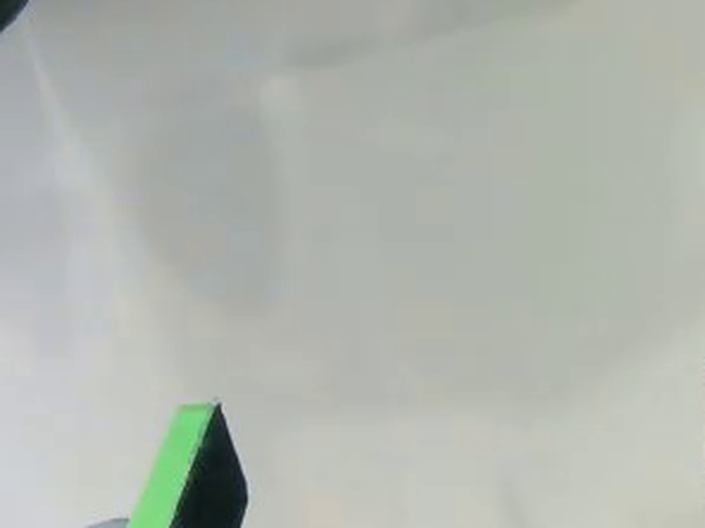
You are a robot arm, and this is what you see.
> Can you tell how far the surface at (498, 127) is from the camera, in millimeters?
Its depth is about 319 mm.
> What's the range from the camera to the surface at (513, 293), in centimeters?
The depth is 34.9 cm.
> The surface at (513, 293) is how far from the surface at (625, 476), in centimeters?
It comes to 11.3 cm.
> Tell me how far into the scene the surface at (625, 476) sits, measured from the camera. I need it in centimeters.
38.4 cm or so.
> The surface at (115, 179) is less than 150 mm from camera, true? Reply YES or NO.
NO
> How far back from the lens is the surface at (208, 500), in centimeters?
Somewhere near 12.1 cm.
